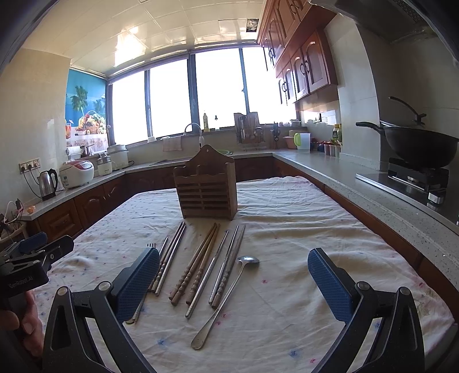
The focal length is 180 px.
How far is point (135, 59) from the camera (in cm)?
160.2
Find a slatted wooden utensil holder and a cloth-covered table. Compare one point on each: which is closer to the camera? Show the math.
Slatted wooden utensil holder: at (207, 191), depth ≈ 42.3 cm
Cloth-covered table: at (301, 229), depth ≈ 34.2 cm
Comparison: 34.2 < 42.3
Closer: cloth-covered table
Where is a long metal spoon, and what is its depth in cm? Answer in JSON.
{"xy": [227, 293], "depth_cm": 21.0}
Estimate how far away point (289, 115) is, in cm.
194.5
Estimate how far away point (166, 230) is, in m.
0.403
